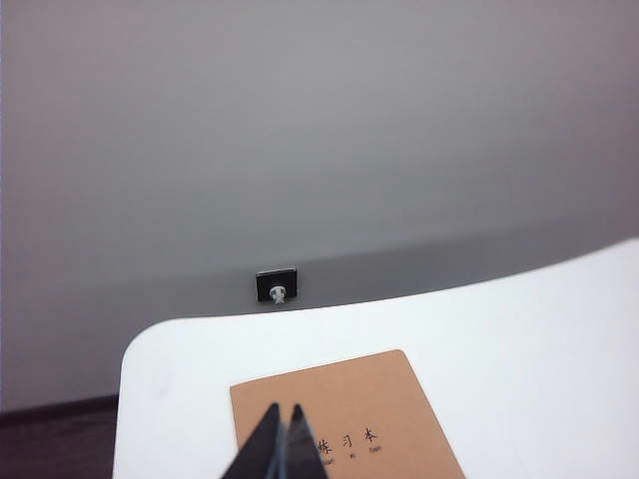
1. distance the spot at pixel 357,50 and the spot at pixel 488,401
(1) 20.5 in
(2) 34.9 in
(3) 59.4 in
1
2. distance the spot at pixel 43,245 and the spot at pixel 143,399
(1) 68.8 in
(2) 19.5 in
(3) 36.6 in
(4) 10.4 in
2
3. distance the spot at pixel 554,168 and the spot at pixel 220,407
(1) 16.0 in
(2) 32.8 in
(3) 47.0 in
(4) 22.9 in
2
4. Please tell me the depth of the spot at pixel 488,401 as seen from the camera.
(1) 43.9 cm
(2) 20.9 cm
1
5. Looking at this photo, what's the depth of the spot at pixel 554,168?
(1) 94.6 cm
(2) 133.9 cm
1
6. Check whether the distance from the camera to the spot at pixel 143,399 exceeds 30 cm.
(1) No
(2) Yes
2
